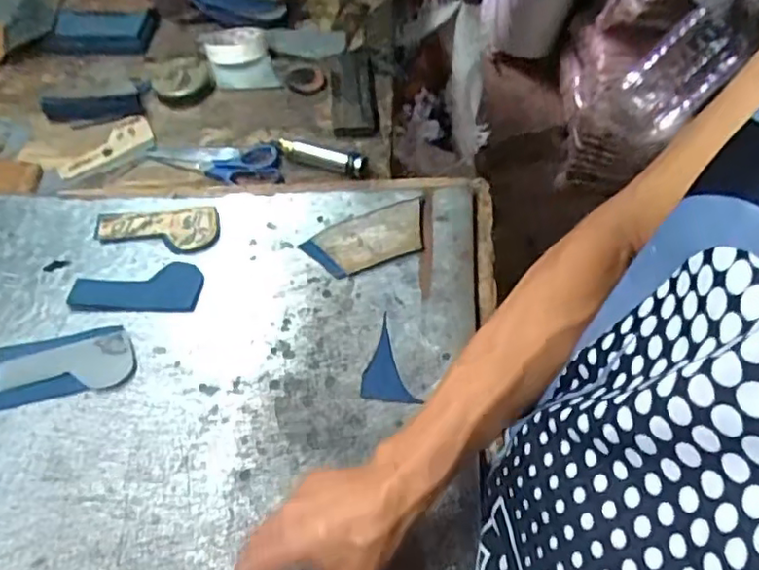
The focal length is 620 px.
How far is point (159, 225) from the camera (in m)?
0.670
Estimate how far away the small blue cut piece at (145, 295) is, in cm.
63.4
